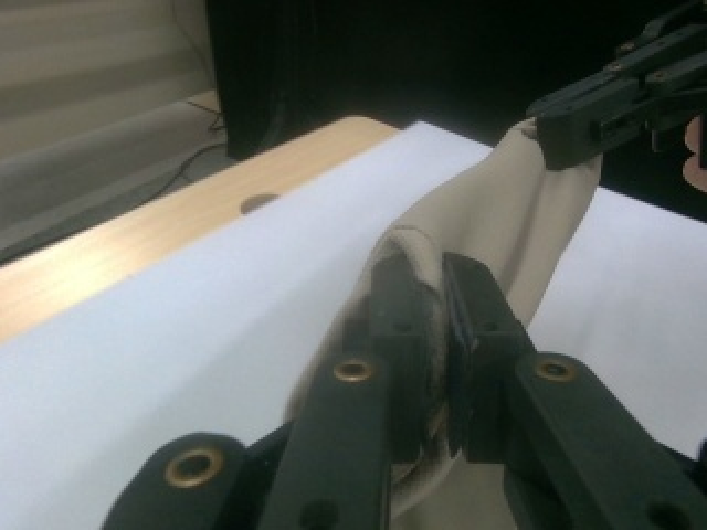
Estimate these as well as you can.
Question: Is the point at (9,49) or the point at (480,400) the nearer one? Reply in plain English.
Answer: It's the point at (480,400).

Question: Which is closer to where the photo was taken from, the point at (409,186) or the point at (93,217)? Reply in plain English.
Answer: The point at (409,186) is nearer the lens.

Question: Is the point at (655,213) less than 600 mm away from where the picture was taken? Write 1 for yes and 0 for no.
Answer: 1

